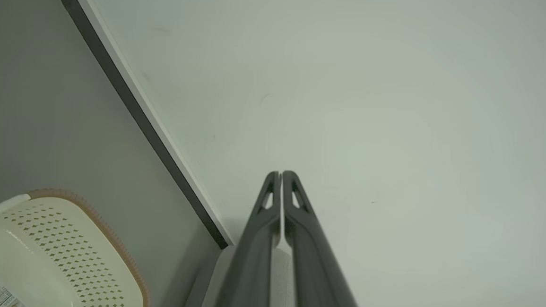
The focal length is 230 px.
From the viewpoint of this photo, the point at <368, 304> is 40.5 inches away.
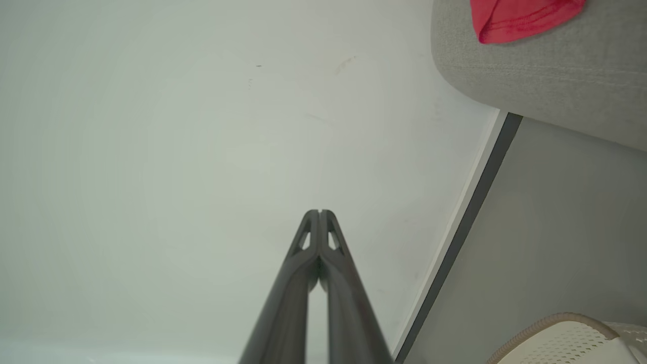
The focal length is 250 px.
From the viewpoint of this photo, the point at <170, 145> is 21.9 inches away.
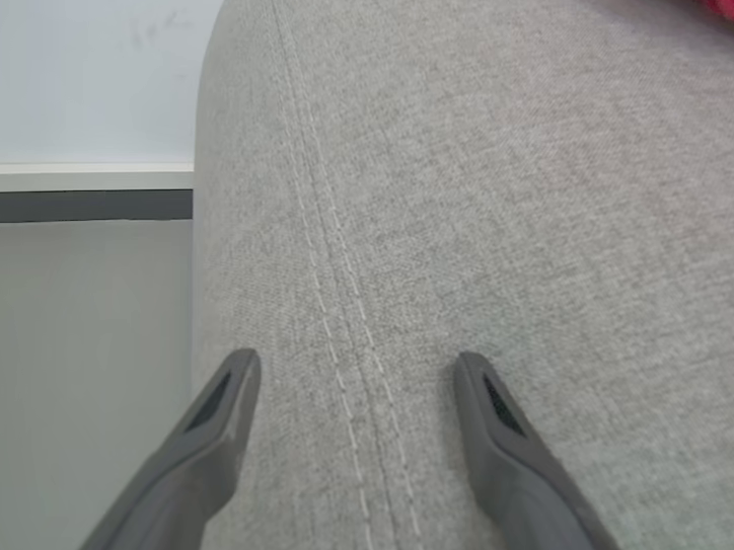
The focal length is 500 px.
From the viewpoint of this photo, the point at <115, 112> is 19.5 inches away.
